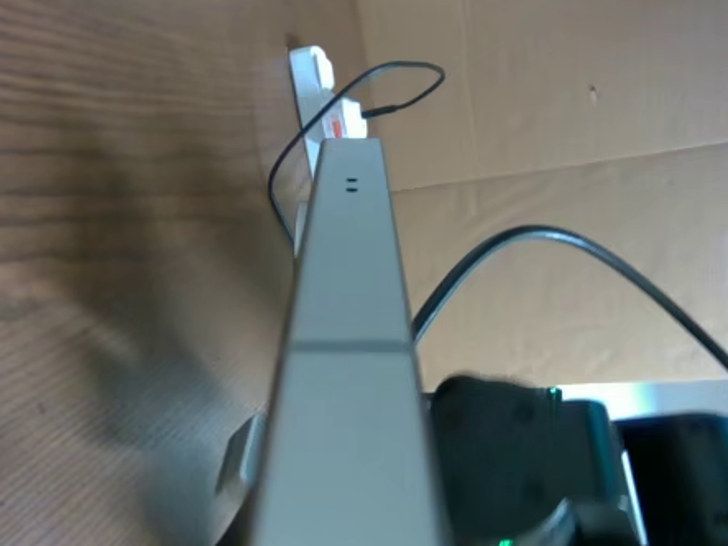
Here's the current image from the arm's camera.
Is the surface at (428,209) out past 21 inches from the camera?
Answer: Yes.
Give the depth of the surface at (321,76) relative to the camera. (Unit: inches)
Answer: 21.5 inches.
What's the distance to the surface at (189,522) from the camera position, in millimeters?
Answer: 64 millimeters.
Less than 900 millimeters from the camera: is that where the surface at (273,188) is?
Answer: Yes.
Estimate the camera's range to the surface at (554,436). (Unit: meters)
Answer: 0.179 meters.
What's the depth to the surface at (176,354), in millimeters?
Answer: 298 millimeters.
